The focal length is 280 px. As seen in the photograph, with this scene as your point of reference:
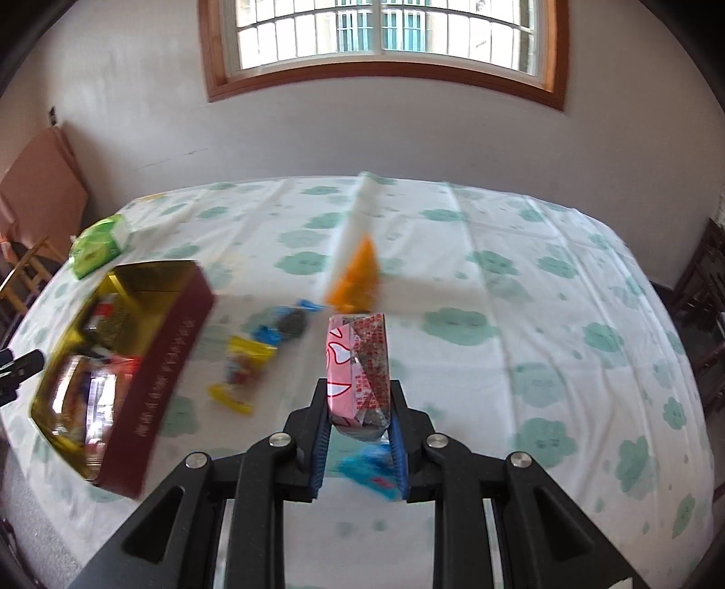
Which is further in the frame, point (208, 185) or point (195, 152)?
point (195, 152)

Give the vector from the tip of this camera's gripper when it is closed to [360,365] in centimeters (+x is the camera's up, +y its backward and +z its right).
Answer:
(1.7, 2.4, 0.0)

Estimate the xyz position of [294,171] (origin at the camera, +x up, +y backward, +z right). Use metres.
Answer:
(0.640, -1.123, -0.283)

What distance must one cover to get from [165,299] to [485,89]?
119.0 cm

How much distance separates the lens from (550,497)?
0.153 ft

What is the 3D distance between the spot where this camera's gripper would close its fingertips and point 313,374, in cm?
9.6

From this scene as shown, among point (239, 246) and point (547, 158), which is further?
point (547, 158)

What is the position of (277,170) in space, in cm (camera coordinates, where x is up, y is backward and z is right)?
(65.6, -112.4, -36.5)

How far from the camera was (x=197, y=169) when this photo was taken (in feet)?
3.770

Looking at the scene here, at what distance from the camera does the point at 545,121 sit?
2.380ft

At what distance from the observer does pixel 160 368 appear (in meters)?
0.188

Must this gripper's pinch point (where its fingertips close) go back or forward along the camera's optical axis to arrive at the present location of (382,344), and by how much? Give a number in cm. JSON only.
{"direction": "back", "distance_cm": 2.0}

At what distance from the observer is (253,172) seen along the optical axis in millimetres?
1141

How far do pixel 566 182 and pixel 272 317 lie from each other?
1322 millimetres

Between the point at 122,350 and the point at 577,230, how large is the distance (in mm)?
720

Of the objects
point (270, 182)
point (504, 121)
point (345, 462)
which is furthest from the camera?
point (504, 121)

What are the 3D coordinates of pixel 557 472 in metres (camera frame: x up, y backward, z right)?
(-0.121, -0.146, 0.153)

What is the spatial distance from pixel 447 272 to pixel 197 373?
0.276m

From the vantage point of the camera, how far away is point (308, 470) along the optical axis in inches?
2.69

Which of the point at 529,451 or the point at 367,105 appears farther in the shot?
the point at 367,105

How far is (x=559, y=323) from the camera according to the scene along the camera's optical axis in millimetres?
241

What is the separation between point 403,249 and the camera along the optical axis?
327 millimetres

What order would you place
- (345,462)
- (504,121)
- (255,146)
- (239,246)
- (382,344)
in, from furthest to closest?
1. (255,146)
2. (504,121)
3. (239,246)
4. (345,462)
5. (382,344)

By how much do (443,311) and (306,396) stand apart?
148mm

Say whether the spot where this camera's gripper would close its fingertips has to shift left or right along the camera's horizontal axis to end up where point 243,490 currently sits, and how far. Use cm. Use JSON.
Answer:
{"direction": "left", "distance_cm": 2.9}

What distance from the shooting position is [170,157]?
1.101 m

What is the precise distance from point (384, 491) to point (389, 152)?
1.151 meters
